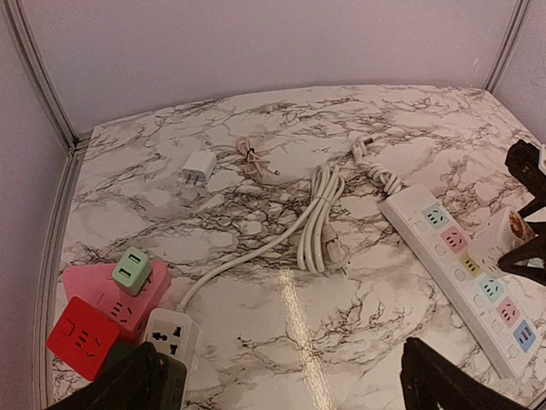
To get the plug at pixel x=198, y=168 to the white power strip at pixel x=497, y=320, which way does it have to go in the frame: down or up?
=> down
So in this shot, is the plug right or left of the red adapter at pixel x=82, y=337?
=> right
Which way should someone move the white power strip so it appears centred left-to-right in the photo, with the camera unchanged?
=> left
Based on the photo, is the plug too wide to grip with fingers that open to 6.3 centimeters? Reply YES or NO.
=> NO
